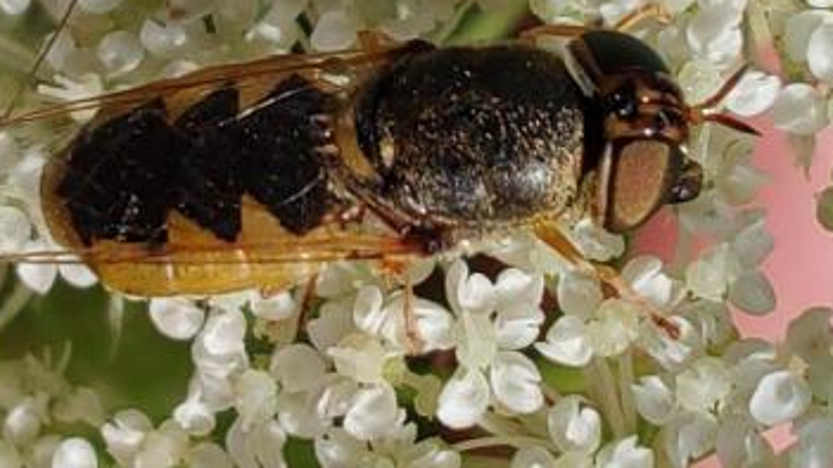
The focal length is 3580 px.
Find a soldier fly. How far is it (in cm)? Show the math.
Position in the image: (371, 157)
Edges: (43, 200), (748, 129)
Size in the image = √((748 − 43)² + (200 − 129)²) = 709 px
Physical size ≈ 1.4 cm
Depth = focal length × physical size / size in the image = 3580 × 1.4 / 709 = 7.1 cm
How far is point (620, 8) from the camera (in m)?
0.073
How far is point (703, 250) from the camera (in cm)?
7.2
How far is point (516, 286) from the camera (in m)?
0.072
